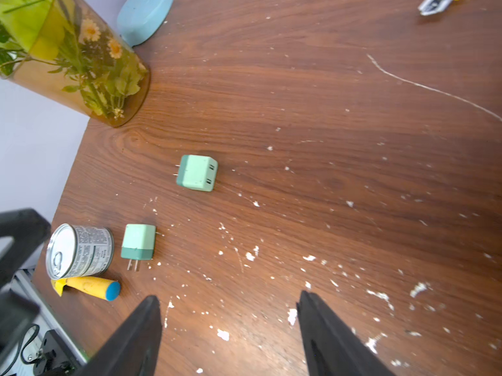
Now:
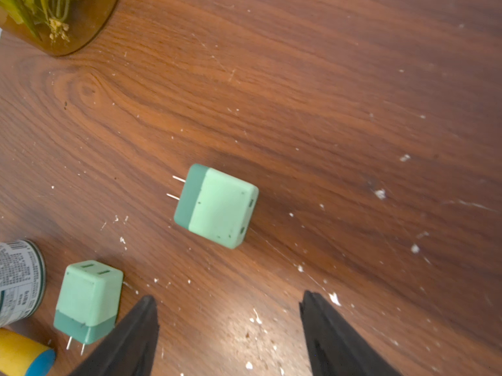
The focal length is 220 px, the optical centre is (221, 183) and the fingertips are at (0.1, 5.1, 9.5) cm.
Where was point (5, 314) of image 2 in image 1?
[95, 261]
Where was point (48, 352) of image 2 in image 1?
[117, 282]
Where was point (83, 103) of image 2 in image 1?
[132, 146]
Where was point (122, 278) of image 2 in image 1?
[155, 229]
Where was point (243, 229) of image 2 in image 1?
[209, 181]
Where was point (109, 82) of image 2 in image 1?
[144, 132]
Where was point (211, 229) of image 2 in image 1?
[192, 181]
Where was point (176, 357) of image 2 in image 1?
[185, 262]
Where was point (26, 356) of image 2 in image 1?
[105, 283]
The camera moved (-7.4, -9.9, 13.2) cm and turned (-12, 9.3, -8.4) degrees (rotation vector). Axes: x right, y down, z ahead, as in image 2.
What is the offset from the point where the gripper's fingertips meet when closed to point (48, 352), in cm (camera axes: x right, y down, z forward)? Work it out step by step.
Match in image 1: (117, 282)
Lens distortion: small
Corrected for the turn = (117, 282) rotated by (12, -9.3, 8.4) degrees = (67, 219)
Parallax in y = 219 − 352 = -133 px
Pixels from centre = 219 − 183 = 36 px
Depth = (focal length × move down − pixels from centre × move ahead) ÷ parallax = (220 × (-9.9) − 36 × 13.2) ÷ (-133) = (-2178 − 475.2) ÷ (-133) = -2653.2 ÷ (-133) = 19.9 cm
Right of the camera ≈ -15.8 cm
Down from the camera ≈ 14.3 cm
Offset = (right, down, depth) − fingertips = (-15.8, 14.3, 19.9) − (0.1, 5.1, 9.5) = (-15.9, 9.2, 10.4) cm
If I closed now, would that point be between the fingertips? no
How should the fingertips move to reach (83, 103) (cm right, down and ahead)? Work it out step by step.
Match in image 1: (132, 146)
Lens distortion: small
Corrected for the turn = (132, 146) rotated by (12, -9.3, 8.4) degrees = (90, 73)
Parallax in y = 73 − 103 = -30 px
Pixels from centre = 73 − 183 = -110 px
Depth = (focal length × move down − pixels from centre × move ahead) ÷ parallax = (220 × (-9.9) − (-110) × 13.2) ÷ (-30) = (-2178 − (-1452)) ÷ (-30) = -726 ÷ (-30) = 24.2 cm
Right of the camera ≈ -15.3 cm
Down from the camera ≈ -8.3 cm
Offset = (right, down, depth) − fingertips = (-15.3, -8.3, 24.2) − (0.1, 5.1, 9.5) = (-15.4, -13.4, 14.7) cm
If I closed now, would that point be between the fingertips? no
